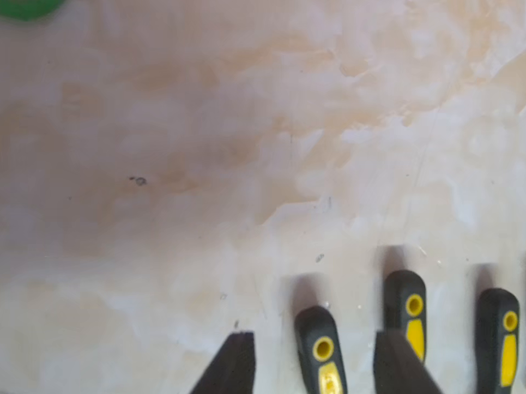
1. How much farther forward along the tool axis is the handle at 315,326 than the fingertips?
about 3.3 cm
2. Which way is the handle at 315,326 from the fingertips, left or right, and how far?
right 0.1 cm
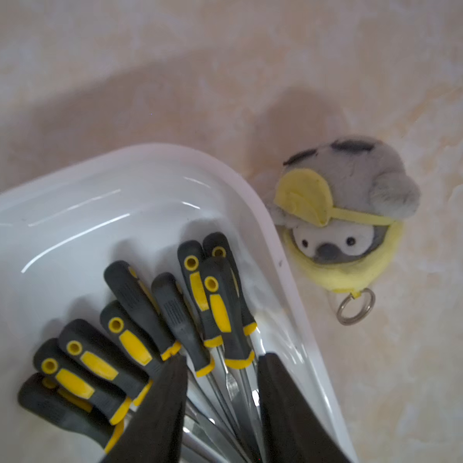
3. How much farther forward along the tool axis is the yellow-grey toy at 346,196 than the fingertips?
about 5.7 cm
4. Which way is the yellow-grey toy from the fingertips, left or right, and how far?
right 6.1 cm
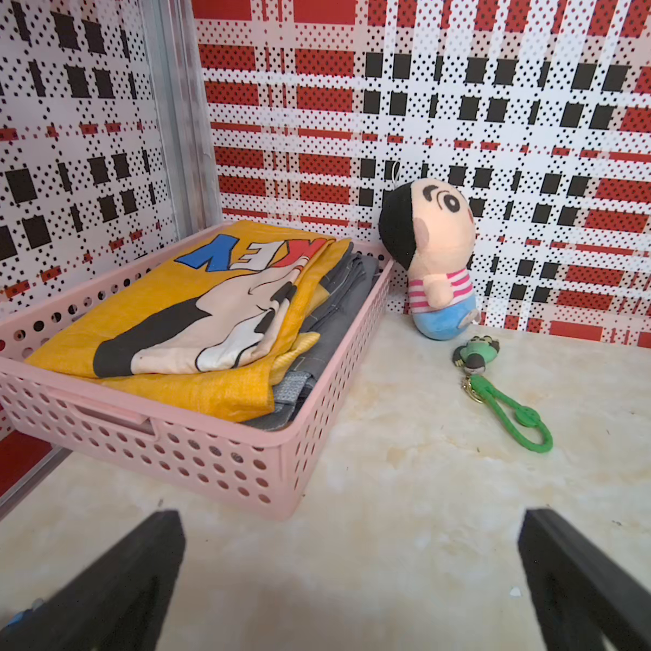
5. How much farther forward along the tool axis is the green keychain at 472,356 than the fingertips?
about 27.0 cm
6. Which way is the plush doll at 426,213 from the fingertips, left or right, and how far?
right 7.7 cm
